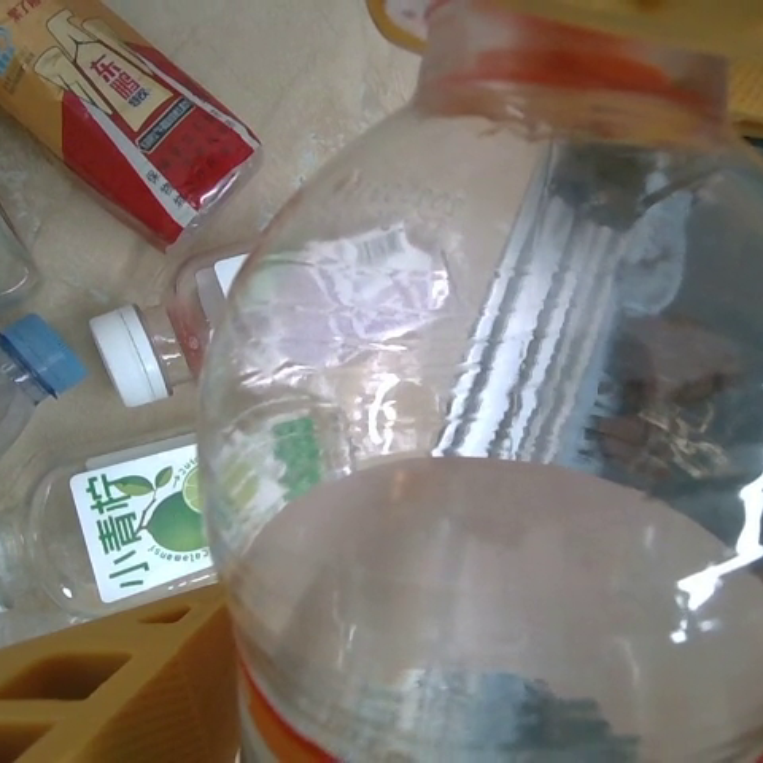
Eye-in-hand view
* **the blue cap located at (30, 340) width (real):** 0.6in
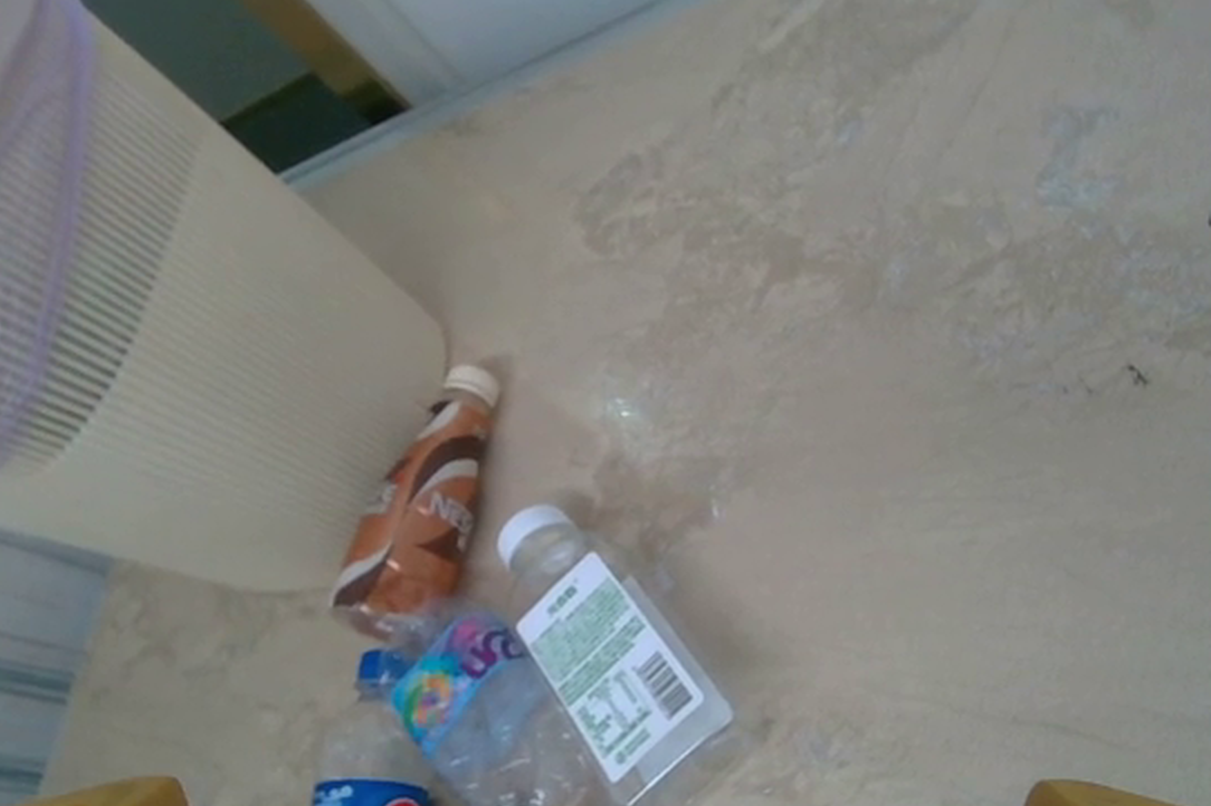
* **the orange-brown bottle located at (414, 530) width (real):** 2.1in
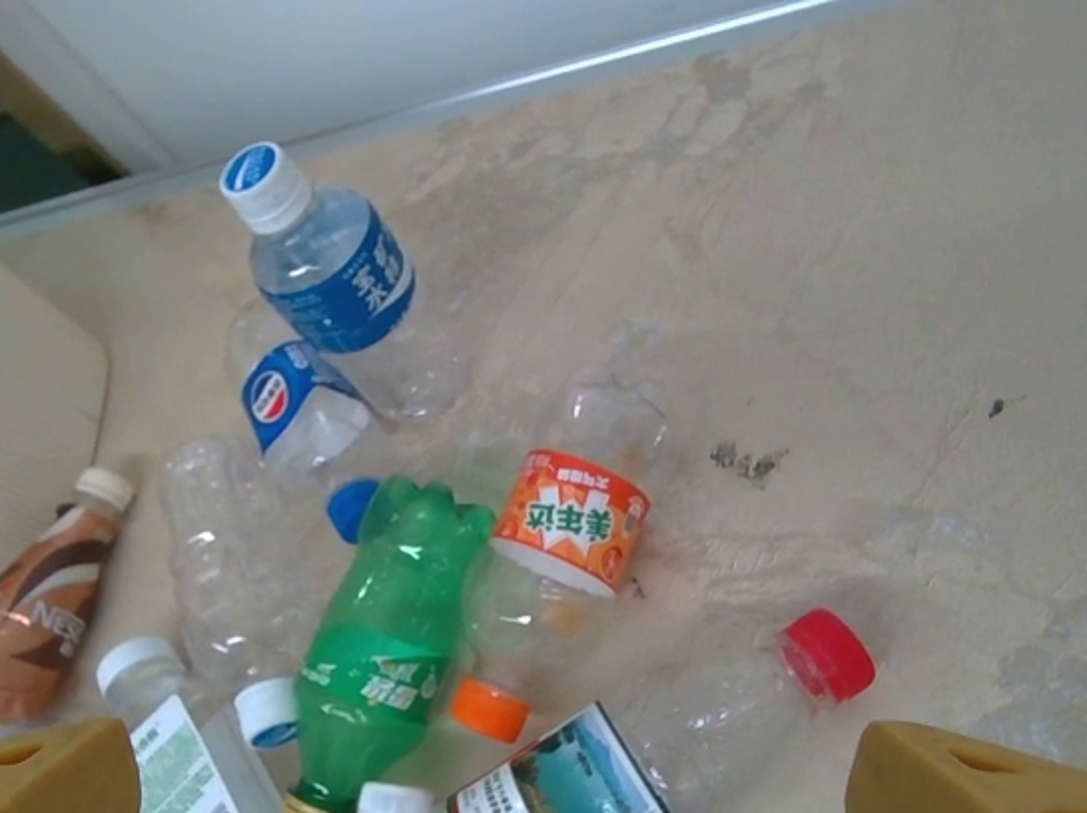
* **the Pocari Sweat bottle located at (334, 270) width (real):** 2.3in
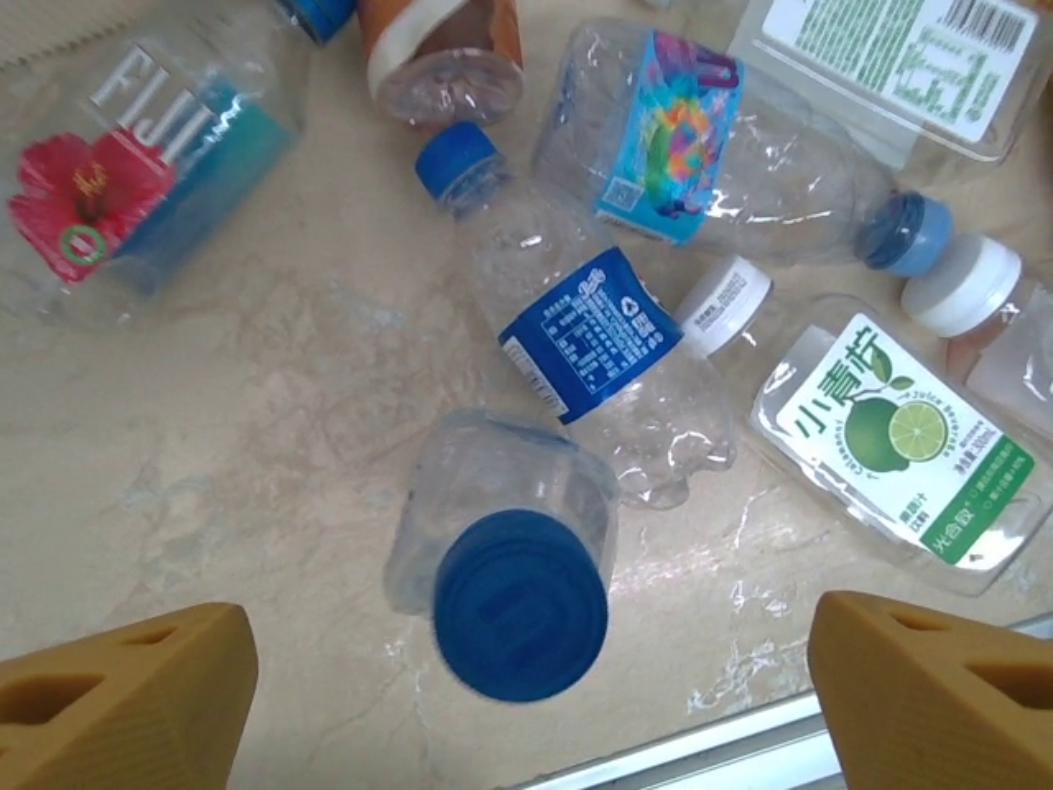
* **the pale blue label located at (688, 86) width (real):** 1.4in
